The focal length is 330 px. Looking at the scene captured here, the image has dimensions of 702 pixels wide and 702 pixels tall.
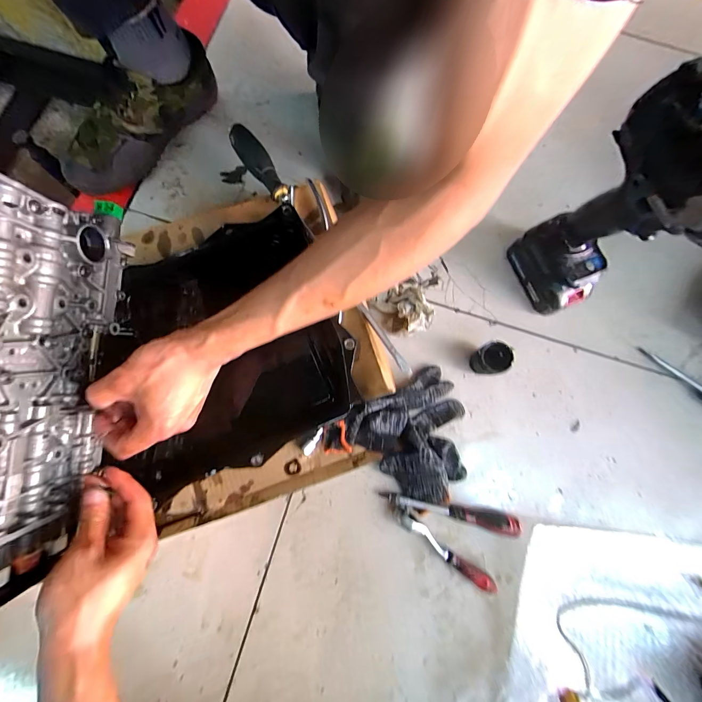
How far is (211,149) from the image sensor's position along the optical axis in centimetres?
49.3

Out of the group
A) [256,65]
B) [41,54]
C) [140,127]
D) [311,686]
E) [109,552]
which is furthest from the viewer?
[41,54]

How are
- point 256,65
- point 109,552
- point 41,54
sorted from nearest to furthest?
point 109,552
point 256,65
point 41,54

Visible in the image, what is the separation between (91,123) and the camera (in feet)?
1.415

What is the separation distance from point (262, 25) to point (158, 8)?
0.654ft

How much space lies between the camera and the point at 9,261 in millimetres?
258

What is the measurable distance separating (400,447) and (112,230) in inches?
15.86

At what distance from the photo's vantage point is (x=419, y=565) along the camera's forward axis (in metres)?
0.388

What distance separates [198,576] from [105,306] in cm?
32.3

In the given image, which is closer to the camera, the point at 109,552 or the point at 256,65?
the point at 109,552

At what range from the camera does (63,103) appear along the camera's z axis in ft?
2.713

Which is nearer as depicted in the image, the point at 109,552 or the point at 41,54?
the point at 109,552

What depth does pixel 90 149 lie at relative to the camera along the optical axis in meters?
0.424

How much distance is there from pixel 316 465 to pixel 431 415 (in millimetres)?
157

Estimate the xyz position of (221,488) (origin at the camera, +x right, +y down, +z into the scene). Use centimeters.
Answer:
(-15.7, 16.7, 40.2)

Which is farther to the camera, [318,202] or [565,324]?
[565,324]

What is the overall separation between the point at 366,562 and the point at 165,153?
2.026 ft

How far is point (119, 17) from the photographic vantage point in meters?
0.354

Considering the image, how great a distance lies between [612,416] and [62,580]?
1.872ft

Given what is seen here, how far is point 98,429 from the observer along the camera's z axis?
30.4cm

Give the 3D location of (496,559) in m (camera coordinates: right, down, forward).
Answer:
(0.171, 0.246, 0.390)

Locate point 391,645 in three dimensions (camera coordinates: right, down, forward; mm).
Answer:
(46, 332, 374)

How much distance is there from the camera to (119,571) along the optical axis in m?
0.269
